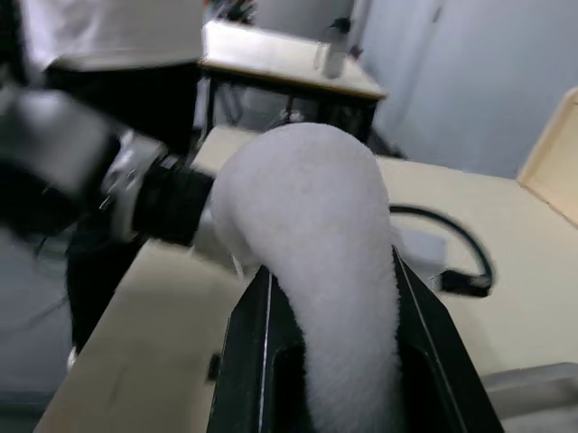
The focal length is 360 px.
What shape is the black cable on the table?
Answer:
The black cable is curved like an arch.
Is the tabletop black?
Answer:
No, the tabletop is a pale cream colour.
Could you estimate how far the spot at pixel [340, 175] is from the camera (meters)? Tell me briefly.
Answer:
0.071 m from the camera.
distance camera the fluffy white pom-pom-like tuft at [311, 216]
Measure in meters. Tell me briefly.
Answer:
Around 0.066 m.
Find the distance between the spot at pixel [136, 309] and the camera. Measure in meters. Tell me briefly.
Answer:
Roughly 0.276 m from the viewpoint.
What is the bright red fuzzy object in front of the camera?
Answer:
The fuzzy object is white or light grey rather than red, and it looks like a soft, plush item.
How far off is the fluffy white pom-pom-like tuft at [311, 216] from the spot at pixel [315, 182] (meters)? Tell me briefly.
Answer:
Looks like 0.008 m.
